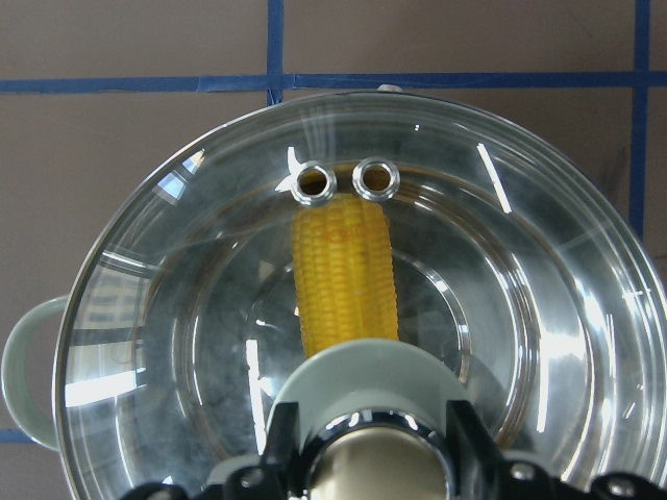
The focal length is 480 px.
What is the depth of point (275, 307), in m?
0.287
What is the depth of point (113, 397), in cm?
20.9
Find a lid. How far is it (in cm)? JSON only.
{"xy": [528, 289], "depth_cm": 24.8}
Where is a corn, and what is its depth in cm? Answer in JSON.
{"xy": [341, 247], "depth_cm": 22.8}
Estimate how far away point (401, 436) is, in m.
0.136
